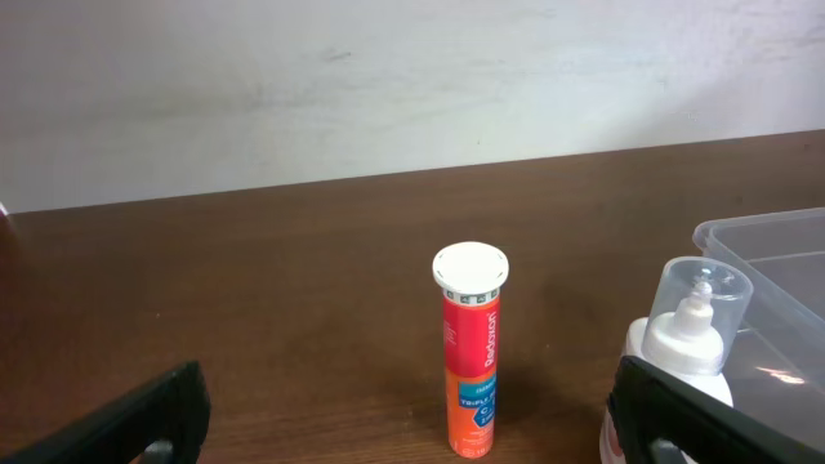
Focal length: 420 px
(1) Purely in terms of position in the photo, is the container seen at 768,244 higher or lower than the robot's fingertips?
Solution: higher
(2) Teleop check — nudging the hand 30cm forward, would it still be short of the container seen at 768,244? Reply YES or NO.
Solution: NO
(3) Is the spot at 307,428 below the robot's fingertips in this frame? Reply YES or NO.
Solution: YES
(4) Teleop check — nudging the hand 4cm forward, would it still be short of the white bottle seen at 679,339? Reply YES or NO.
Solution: YES
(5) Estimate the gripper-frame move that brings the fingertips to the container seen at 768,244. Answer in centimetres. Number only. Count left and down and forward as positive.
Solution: -22.8, 5.1, 16.6
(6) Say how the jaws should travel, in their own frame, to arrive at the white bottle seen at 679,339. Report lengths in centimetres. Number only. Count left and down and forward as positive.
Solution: -12.0, 5.3, 7.6
